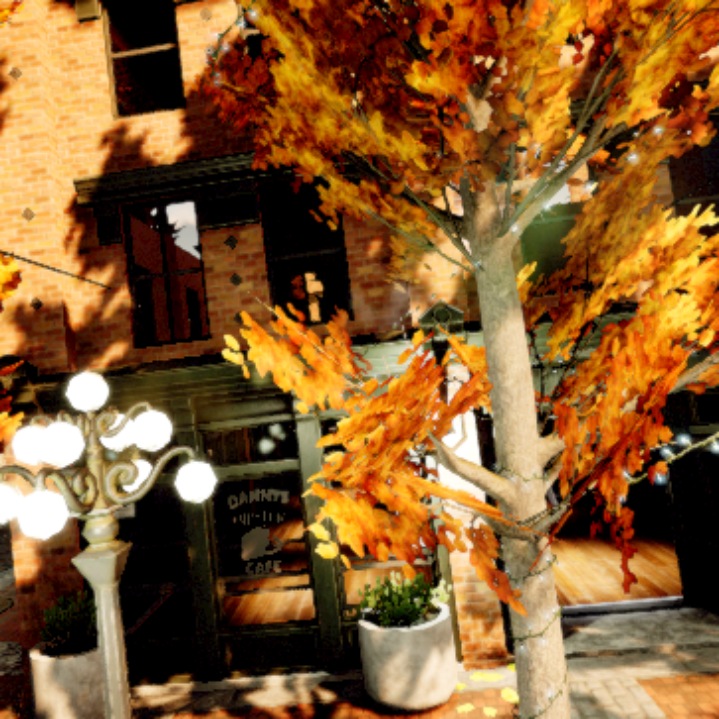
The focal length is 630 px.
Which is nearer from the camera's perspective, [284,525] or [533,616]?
[533,616]

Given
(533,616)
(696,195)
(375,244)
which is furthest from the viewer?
(696,195)

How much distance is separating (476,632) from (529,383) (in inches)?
174

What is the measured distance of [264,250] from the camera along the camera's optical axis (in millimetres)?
7887

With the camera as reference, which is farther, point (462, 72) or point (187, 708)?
point (187, 708)

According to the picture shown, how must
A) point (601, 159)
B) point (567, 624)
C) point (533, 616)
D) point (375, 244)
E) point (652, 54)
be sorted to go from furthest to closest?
1. point (567, 624)
2. point (375, 244)
3. point (601, 159)
4. point (533, 616)
5. point (652, 54)

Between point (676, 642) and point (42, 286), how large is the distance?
8.63 m

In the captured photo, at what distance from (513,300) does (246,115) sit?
126 inches

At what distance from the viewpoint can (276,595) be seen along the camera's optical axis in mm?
10754

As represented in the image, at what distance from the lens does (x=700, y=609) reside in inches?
333

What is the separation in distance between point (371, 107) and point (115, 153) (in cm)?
544

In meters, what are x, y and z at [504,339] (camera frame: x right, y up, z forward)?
(0.93, 0.14, 4.19)

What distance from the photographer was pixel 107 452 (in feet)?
32.4

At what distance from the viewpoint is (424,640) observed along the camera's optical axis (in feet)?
21.7

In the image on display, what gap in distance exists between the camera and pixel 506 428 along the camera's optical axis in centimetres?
423

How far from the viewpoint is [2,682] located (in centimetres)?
846

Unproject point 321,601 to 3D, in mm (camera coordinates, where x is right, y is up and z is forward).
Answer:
(-476, -2874, 7653)

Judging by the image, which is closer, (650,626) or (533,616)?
(533,616)

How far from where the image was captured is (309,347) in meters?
3.32

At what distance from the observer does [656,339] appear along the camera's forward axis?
2.57m

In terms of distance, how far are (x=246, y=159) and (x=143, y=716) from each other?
21.6 feet

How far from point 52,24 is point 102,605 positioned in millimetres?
7735

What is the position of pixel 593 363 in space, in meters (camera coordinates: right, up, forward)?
(1.51, -0.02, 4.26)
